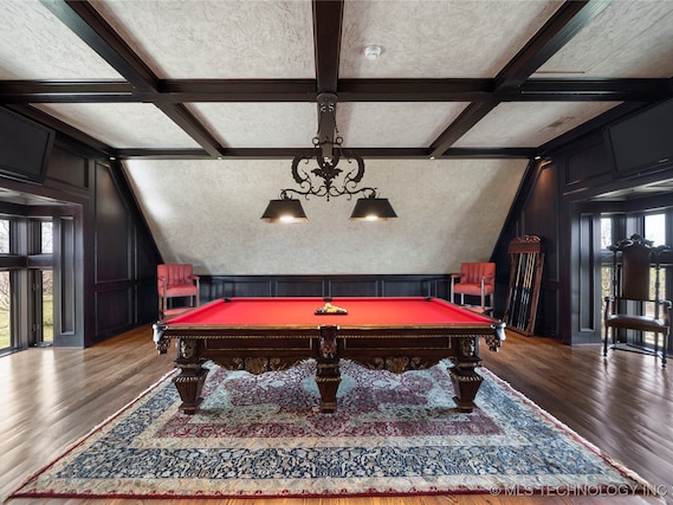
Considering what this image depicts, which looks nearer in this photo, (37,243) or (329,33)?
(329,33)

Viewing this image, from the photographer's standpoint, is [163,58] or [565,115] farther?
[565,115]

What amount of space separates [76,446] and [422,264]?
562 centimetres

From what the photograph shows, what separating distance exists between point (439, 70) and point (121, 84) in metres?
2.88

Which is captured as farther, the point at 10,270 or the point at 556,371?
the point at 10,270

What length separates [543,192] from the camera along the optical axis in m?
5.06

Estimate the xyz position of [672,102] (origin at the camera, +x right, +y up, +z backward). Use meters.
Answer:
(2.96, 1.33, -2.87)

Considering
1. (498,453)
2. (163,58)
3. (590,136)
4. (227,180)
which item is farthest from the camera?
(227,180)

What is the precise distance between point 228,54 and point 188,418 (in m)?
2.93

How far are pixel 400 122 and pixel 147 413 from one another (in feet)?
12.7

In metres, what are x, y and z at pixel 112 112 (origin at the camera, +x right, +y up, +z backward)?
(-2.52, 1.57, -3.47)

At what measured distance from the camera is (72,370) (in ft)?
11.3

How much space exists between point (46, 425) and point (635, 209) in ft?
22.7

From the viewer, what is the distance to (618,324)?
385 centimetres

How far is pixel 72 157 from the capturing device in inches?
163

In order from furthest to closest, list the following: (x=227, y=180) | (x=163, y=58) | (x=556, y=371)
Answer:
(x=227, y=180) > (x=556, y=371) > (x=163, y=58)

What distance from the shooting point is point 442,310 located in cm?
315

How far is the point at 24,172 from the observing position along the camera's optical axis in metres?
3.25

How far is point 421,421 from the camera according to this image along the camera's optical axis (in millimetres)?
2460

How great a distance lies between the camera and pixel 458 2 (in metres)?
2.01

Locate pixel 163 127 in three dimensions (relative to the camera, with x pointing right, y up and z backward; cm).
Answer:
(-214, 155, -382)

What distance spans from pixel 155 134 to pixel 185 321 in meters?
2.81

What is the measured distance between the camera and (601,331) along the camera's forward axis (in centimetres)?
467
